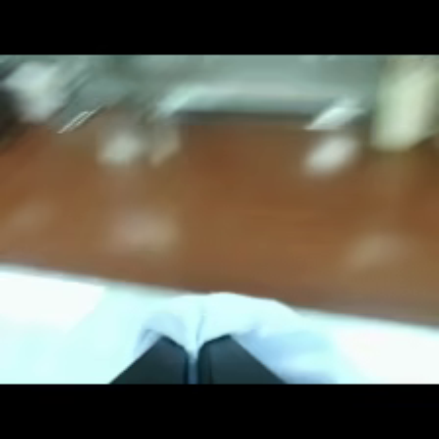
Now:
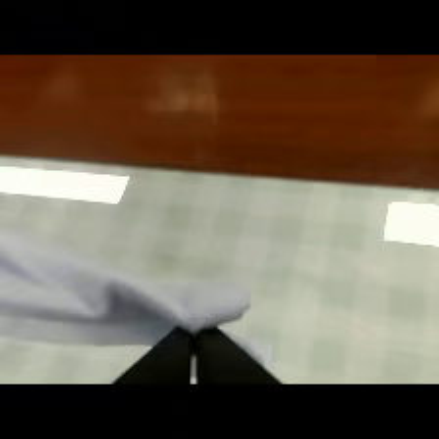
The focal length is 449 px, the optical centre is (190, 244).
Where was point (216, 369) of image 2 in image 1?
on the gripper
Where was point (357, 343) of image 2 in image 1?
out of view
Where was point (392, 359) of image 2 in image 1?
out of view
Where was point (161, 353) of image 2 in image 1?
on the gripper
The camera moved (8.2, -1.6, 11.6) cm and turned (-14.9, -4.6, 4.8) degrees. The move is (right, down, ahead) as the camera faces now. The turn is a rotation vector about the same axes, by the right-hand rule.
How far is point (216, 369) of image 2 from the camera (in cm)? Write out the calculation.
Match in image 1: it moves with the camera, so can't triangulate
Depth by eye ≈ 14.2 cm
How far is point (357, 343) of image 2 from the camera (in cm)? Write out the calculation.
Match in image 1: out of view, so can't triangulate
Depth by eye ≈ 50.0 cm
